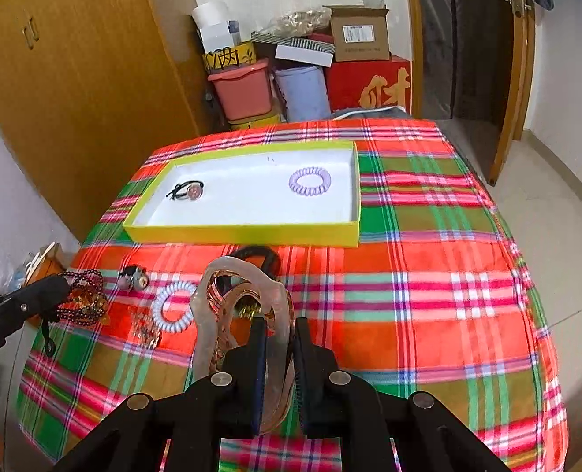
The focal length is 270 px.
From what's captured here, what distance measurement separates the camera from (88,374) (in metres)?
0.193

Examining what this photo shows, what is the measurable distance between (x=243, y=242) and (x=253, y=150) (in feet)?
0.511

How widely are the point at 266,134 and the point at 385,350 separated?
0.397 metres

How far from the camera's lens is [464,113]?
1.484m

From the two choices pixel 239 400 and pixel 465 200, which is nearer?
pixel 239 400

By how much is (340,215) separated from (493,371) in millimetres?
215

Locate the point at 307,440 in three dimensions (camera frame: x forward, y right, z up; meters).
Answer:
(0.146, 0.013, -0.138)

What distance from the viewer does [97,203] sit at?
0.898m

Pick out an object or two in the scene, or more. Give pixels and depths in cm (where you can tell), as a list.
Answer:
- dark bead bracelet [80,298]
- yellow-rimmed white tray [244,230]: 26.7 cm
- black hair tie [179,195]
- plaid tablecloth [433,280]: 21.5 cm
- lilac coil band [310,181]

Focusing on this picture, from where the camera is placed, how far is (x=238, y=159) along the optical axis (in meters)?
0.378

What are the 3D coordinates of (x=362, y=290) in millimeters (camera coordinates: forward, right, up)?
(223, 61, -46)

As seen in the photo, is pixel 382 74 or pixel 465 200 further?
pixel 382 74

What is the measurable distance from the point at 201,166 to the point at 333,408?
391 mm

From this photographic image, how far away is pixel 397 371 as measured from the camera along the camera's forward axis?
0.559 feet

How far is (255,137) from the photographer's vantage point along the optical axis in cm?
45.6

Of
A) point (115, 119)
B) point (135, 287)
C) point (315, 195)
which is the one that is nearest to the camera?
point (135, 287)

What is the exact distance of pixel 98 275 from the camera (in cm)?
28.7

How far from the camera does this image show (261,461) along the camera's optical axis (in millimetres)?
137
